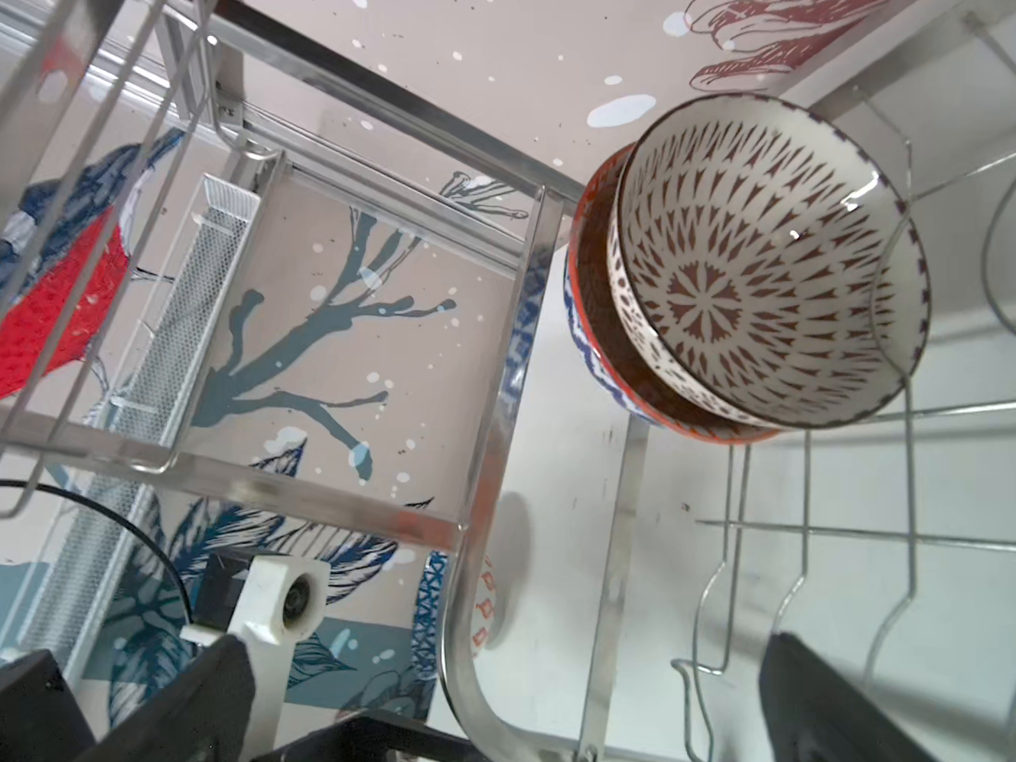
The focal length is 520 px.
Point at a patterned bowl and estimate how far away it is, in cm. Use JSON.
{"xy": [757, 224], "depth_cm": 21.5}
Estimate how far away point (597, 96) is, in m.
0.447
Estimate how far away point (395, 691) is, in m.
0.591
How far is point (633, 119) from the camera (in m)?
0.457
